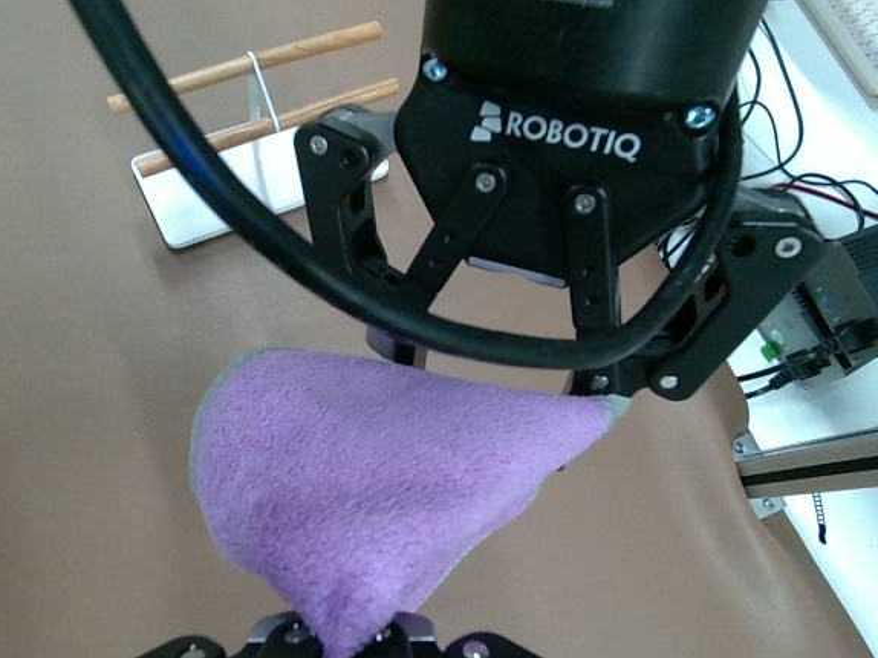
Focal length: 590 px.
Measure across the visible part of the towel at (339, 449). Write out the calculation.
True size ≈ 7.3 cm
Edge pixels: (241, 362), (461, 556)
Size in pixels = √((461 - 241)² + (556 - 362)²) = 293 px
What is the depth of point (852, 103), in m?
0.806
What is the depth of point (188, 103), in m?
0.614
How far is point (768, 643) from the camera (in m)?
0.547
